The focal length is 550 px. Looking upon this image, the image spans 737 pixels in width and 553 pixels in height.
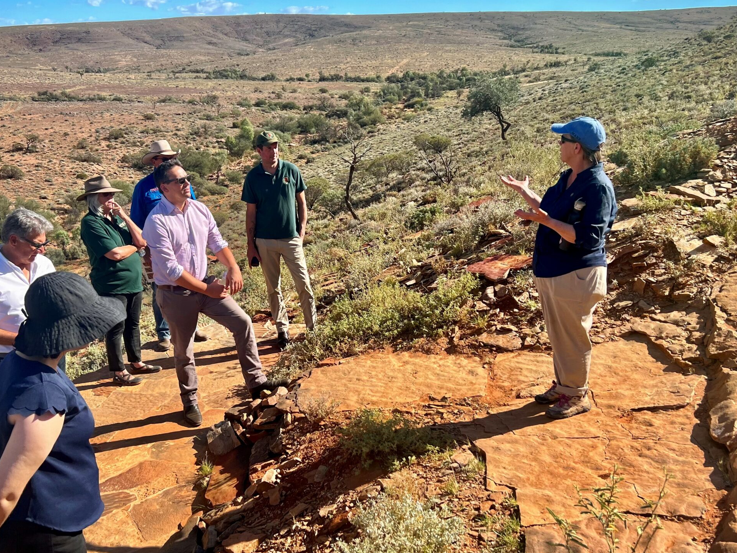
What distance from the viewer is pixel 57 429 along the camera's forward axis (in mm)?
1738

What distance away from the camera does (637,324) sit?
4374mm

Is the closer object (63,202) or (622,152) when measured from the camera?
(622,152)

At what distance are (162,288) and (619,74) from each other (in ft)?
106

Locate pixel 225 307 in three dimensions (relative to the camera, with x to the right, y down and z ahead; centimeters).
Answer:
(-107, 23, 405)

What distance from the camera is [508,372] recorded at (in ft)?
13.6

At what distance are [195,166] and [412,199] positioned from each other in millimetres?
15661

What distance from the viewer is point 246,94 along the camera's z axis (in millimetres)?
52783

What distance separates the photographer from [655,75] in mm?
24720

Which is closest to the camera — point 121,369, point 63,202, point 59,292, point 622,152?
point 59,292

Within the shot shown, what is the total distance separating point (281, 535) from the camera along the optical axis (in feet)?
9.49

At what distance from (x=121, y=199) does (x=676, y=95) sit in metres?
20.8

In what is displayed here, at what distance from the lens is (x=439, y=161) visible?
784 inches

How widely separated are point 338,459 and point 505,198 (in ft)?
18.8

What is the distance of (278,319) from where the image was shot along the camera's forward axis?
5.54 m

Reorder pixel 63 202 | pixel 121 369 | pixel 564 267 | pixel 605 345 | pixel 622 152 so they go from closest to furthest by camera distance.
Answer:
1. pixel 564 267
2. pixel 605 345
3. pixel 121 369
4. pixel 622 152
5. pixel 63 202

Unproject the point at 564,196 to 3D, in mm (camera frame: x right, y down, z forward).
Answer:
(1141, -464, 3231)

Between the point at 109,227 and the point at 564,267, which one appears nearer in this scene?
the point at 564,267

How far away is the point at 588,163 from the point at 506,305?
2111 millimetres

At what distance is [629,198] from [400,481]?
494 centimetres

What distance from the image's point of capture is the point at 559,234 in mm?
3220

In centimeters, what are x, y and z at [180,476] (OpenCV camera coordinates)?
(-132, 140, 379)

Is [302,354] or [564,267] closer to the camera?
[564,267]
